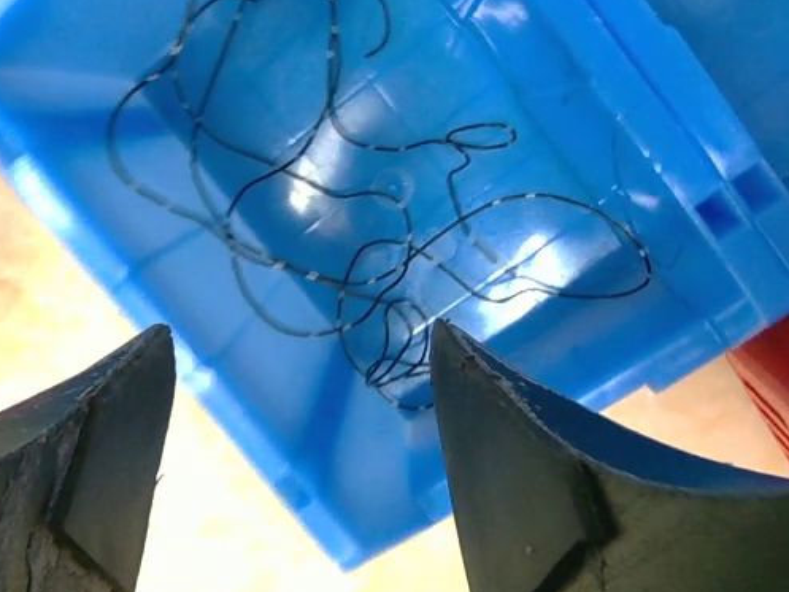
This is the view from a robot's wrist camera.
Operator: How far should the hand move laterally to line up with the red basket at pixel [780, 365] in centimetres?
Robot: right 16.1
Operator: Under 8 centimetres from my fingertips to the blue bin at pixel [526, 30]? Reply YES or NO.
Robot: NO
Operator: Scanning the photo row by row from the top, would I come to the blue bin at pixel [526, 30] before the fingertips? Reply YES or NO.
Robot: YES
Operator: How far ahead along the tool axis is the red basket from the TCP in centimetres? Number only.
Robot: 2.4
